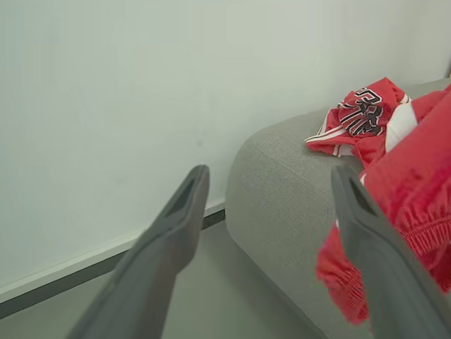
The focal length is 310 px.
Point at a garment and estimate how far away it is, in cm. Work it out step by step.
Location: (350, 136)
Edge pixels: (337, 156), (393, 83)
Apparent size = √((393 - 337)² + (156 - 83)²) = 92 px
Physical size ≈ 14.1 cm
Distance from the camera = focal length · physical size / apparent size = 310 · 14.1 / 92 = 47.5 cm
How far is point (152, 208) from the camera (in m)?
0.658
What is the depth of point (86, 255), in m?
0.595
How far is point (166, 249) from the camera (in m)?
0.079
